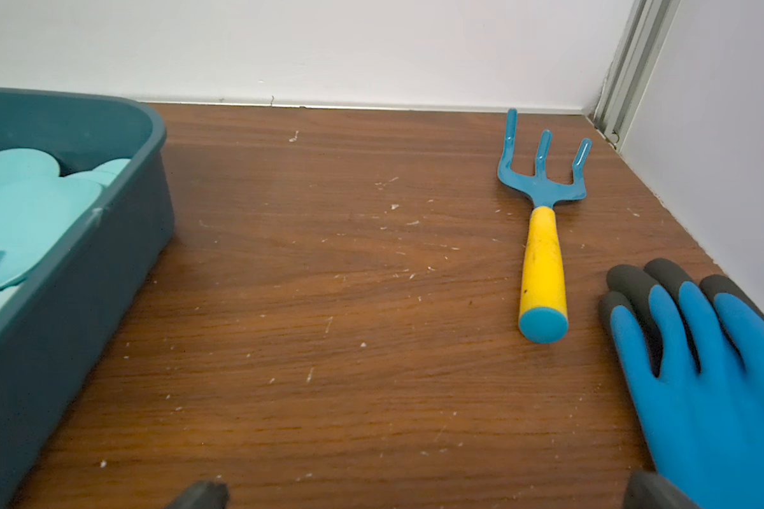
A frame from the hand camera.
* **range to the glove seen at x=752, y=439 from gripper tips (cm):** 18
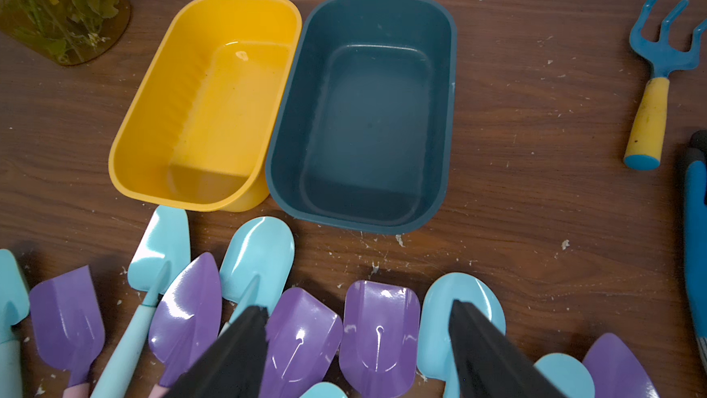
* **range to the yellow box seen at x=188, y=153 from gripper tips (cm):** 33
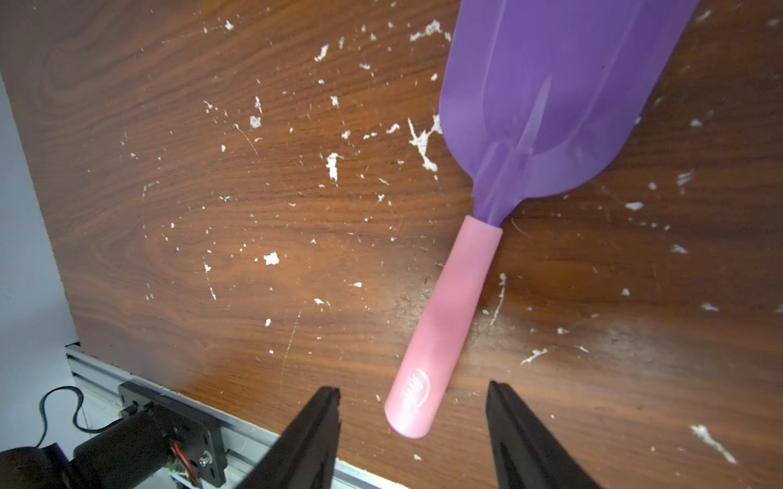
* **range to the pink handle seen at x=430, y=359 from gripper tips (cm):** 4
